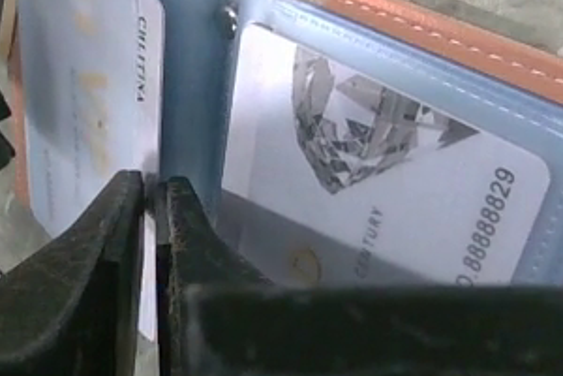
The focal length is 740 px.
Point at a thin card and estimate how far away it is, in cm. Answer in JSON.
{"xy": [355, 187], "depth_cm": 12.3}
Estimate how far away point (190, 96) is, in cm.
14.7
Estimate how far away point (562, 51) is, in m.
0.099
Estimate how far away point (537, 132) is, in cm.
9.9
